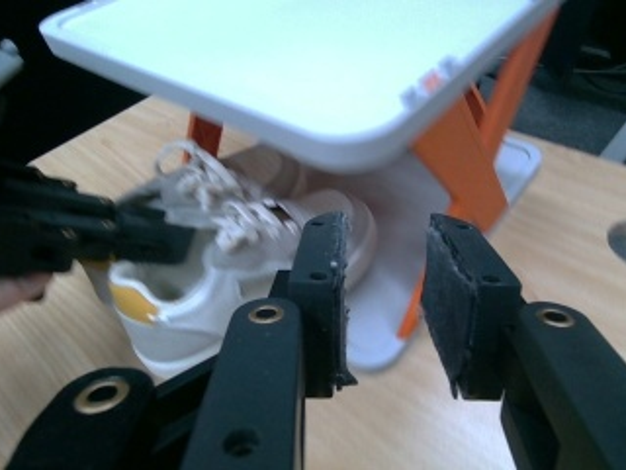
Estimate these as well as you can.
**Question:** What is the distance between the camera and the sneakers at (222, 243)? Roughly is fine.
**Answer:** approximately 0.22 meters

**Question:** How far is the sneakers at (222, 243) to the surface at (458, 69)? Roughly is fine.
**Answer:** approximately 0.14 meters

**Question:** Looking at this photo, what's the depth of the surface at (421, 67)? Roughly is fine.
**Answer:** approximately 0.16 meters

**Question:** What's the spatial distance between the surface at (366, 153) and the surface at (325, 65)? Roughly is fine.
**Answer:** approximately 0.06 meters

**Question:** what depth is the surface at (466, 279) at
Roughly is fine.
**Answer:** approximately 0.07 meters

